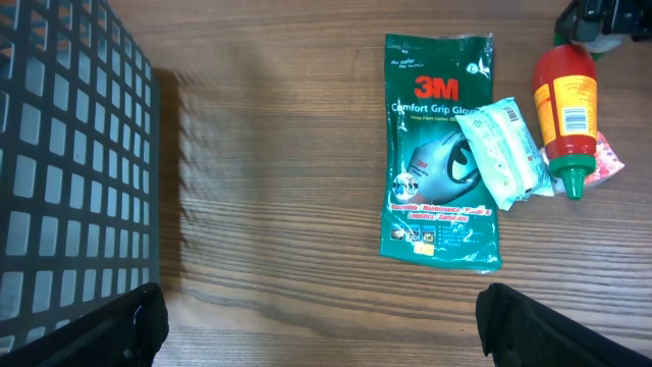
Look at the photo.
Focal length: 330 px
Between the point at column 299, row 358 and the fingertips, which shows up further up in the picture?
the fingertips
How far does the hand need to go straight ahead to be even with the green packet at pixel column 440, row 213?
around 0.255 metres
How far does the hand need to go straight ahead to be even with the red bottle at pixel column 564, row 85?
around 0.305 metres
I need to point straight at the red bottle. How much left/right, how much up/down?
right: 0.270 metres; up: 0.011 metres
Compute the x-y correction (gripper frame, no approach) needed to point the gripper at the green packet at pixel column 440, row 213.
right: 0.136 metres; down: 0.125 metres
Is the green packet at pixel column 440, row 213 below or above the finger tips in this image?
above
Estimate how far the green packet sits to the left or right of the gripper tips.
right: 0.136 metres
